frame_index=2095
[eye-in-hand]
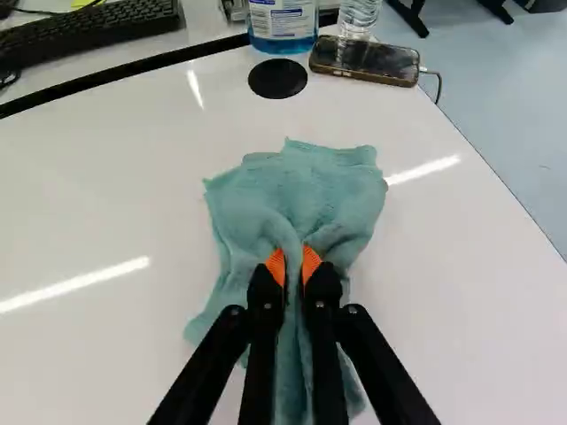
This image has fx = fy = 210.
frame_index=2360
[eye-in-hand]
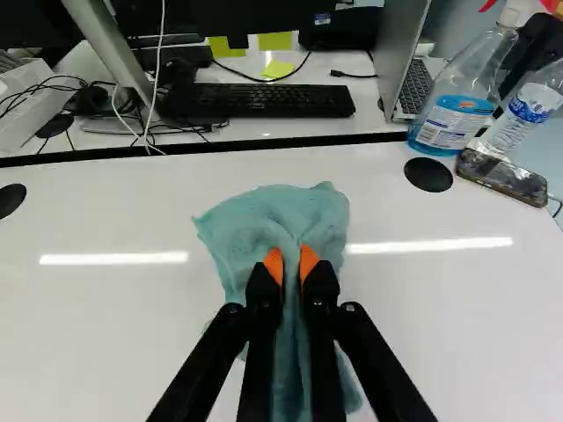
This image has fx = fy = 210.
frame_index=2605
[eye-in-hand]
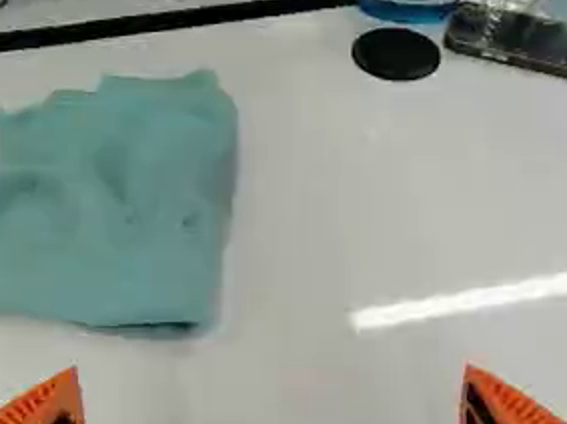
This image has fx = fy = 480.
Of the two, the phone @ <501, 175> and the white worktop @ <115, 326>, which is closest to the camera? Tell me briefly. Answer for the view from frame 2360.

Going with the white worktop.

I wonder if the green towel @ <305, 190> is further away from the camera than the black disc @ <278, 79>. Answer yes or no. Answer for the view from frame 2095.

no

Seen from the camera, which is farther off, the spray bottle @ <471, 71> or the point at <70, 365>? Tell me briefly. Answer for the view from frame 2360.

The spray bottle @ <471, 71> is further.

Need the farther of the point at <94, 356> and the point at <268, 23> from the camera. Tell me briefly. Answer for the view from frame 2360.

The point at <268, 23> lies farther out.

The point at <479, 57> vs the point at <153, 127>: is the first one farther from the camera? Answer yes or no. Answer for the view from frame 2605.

yes

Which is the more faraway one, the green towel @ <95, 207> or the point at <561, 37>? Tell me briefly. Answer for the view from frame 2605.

The point at <561, 37>, by depth.

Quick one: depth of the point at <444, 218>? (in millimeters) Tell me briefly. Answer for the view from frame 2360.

It's 359 mm away.

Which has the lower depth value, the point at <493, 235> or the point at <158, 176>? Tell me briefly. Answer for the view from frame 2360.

The point at <493, 235> is closer.

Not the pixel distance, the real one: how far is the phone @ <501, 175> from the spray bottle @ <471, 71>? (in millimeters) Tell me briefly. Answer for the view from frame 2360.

Just about 204 mm.

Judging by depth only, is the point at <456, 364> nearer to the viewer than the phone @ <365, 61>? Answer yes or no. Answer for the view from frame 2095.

yes

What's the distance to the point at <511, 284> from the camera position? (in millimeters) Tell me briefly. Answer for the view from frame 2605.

Roughly 347 mm.

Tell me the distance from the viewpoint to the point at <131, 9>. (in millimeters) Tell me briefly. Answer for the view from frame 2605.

Somewhere near 562 mm.

